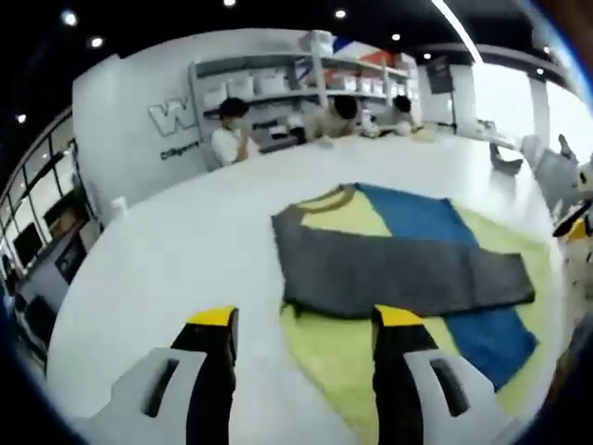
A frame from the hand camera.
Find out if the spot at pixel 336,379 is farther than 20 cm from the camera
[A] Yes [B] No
[B]
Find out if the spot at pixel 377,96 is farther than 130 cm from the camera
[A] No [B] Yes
[B]
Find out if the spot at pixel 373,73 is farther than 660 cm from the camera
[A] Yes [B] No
[B]
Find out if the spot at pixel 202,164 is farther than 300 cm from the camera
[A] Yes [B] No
[B]
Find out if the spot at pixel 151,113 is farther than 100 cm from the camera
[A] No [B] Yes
[B]
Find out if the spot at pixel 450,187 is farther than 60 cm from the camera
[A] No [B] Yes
[A]
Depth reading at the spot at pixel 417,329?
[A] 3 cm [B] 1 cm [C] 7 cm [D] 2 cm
[C]
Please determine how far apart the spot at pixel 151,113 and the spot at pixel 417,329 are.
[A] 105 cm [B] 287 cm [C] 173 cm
[B]
